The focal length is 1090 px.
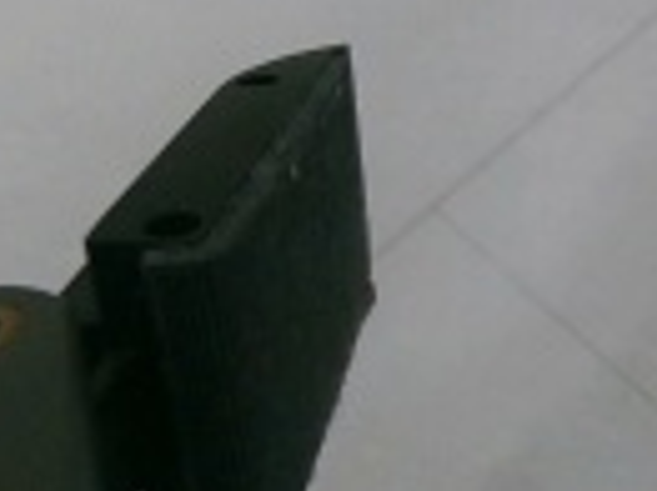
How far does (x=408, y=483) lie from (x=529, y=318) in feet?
0.10

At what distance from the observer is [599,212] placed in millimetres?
167

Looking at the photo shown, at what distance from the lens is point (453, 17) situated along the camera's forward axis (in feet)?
0.62

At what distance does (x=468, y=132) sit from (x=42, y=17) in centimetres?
7.8

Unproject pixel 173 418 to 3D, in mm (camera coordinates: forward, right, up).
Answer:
(85, -11, -13)

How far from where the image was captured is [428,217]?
0.563 feet

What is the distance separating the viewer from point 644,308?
15.8cm

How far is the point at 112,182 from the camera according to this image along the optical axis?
0.19m

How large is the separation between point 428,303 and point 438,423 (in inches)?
0.74

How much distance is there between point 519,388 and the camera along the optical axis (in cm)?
15.6

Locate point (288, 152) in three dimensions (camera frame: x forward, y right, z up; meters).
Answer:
(0.094, -0.003, 0.008)

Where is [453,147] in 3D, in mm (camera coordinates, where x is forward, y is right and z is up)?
(177, 21, 16)

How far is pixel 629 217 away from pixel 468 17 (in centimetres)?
4.8

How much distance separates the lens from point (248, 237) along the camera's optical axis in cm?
8.5

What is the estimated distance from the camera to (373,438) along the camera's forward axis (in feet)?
0.52

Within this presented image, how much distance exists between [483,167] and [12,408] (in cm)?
11.0

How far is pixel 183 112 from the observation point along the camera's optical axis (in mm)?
189
